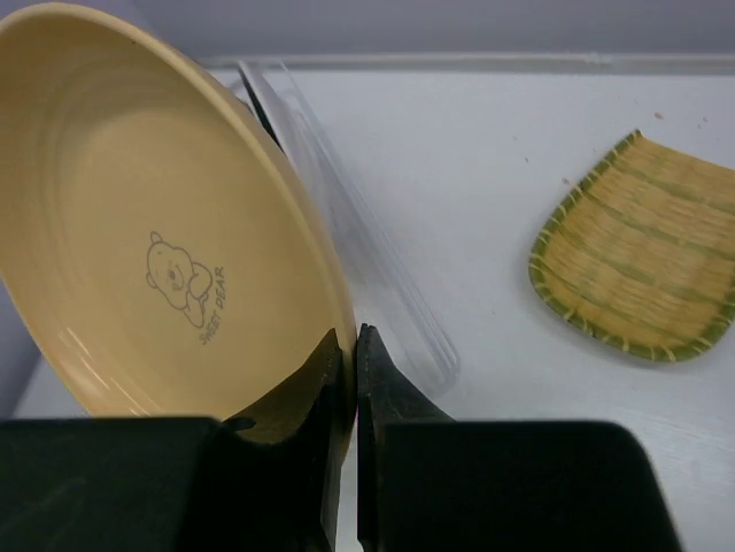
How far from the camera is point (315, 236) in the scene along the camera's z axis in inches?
4.79

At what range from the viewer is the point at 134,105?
16.3cm

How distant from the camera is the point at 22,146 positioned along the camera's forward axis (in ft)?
0.603

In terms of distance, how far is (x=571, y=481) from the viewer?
3.1cm

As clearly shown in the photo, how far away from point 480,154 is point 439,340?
0.724 feet

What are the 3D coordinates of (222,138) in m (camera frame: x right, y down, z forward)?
(-0.049, -0.047, 0.151)

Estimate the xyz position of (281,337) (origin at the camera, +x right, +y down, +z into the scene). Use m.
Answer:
(-0.033, 0.022, 0.169)

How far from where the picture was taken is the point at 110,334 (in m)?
0.220

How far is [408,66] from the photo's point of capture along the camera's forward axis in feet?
1.960

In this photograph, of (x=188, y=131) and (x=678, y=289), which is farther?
(x=678, y=289)

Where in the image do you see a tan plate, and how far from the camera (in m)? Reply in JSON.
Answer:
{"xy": [161, 242], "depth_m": 0.184}

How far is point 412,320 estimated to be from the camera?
0.466 metres

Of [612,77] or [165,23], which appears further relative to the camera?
[165,23]

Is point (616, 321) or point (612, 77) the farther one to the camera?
point (612, 77)

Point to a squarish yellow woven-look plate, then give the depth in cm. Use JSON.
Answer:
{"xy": [637, 270], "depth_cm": 42.3}

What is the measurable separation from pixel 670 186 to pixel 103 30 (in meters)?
0.470

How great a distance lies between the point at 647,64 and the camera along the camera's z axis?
1.661ft

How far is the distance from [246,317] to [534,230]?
0.370 m

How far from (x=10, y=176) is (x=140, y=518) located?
0.220 m
